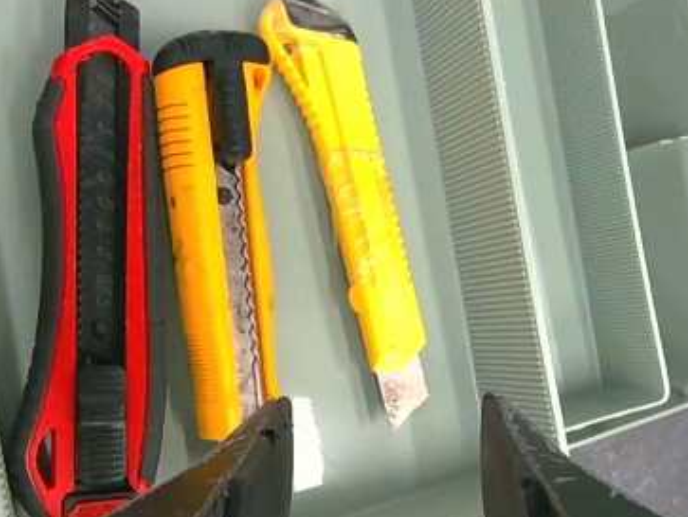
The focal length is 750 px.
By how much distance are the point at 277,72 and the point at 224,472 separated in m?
0.173

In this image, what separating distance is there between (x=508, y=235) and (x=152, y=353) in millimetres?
119

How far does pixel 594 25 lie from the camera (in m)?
0.356

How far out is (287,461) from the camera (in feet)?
0.443

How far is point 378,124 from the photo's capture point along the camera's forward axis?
268 mm

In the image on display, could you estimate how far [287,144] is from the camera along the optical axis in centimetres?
25.0

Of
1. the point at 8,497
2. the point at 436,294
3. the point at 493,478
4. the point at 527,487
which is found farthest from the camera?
the point at 436,294

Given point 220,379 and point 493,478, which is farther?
point 220,379

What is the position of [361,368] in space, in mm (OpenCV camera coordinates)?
(6, 38, 254)

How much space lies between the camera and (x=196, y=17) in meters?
0.243

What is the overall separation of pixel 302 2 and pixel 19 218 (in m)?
0.111

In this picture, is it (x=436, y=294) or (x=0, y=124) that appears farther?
(x=436, y=294)

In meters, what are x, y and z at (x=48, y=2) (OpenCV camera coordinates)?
(-0.085, -0.074, 0.227)

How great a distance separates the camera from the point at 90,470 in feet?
0.662

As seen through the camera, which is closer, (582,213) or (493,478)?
(493,478)

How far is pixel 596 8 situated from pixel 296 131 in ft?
0.612

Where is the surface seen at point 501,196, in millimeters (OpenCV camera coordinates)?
(52, -20, 246)

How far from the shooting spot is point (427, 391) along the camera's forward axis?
0.874 feet

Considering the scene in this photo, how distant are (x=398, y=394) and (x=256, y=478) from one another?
15.4 centimetres

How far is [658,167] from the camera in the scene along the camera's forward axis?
1.612 feet

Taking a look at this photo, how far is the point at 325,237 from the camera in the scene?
0.253 meters

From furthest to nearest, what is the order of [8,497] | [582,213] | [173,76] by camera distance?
[582,213] → [173,76] → [8,497]

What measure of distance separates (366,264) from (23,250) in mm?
102
